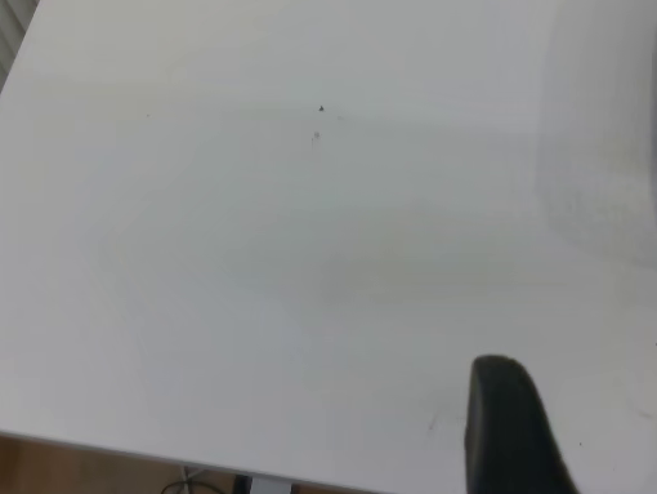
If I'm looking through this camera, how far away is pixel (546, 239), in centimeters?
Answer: 46.8 cm
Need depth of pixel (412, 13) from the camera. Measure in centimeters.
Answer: 54.4 cm
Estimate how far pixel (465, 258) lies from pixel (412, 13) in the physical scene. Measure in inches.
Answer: 7.4 in
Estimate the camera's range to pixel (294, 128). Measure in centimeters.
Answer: 50.9 cm
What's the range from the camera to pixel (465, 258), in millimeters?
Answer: 465 mm
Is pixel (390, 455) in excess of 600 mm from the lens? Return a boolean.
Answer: False
